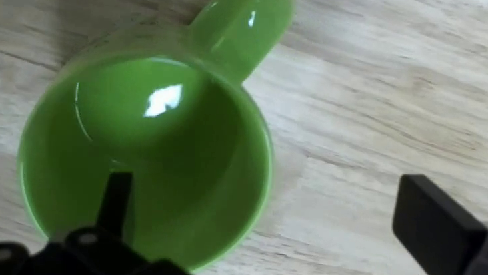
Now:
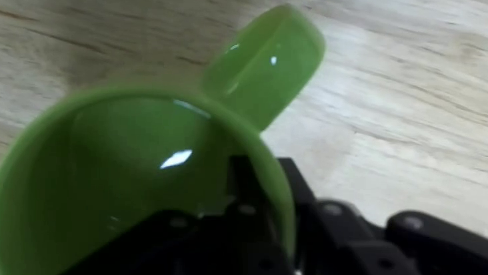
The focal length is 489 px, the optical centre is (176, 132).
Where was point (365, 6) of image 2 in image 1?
[324, 37]
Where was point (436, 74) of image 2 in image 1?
[387, 104]
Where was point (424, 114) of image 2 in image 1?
[373, 141]
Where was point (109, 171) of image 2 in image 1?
moved
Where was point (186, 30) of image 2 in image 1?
hidden
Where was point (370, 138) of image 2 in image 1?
[321, 162]
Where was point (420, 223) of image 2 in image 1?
on the gripper
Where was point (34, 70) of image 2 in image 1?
out of view
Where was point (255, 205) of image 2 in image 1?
on the gripper
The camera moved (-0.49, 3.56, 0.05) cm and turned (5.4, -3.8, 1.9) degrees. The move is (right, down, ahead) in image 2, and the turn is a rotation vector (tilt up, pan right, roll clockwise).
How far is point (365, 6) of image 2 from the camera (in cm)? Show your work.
In image 1: (324, 37)
Lens distortion: small
Without the rotation = (324, 37) rotated by (-5.4, 3.8, -1.9) degrees = (355, 77)
Parallax in y = 77 - 6 = 71 px
Pixels from centre = 77 - 132 = -55 px
Depth = (focal length * move down - pixels from centre * move ahead) / parallax = (489 * 3.56 - (-55) * 0.05) / 71 = (1740.84 - (-2.75)) / 71 = 1743.59 / 71 = 24.6 cm
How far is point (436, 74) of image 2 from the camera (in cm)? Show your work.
In image 1: (387, 104)
Lens distortion: small
Without the rotation = (387, 104) rotated by (-5.4, 3.8, -1.9) degrees = (426, 142)
Parallax in y = 142 - 74 = 68 px
Pixels from centre = 142 - 132 = 10 px
Depth = (focal length * move down - pixels from centre * move ahead) / parallax = (489 * 3.56 - 10 * 0.05) / 68 = (1740.84 - 0.5) / 68 = 1740.34 / 68 = 25.6 cm
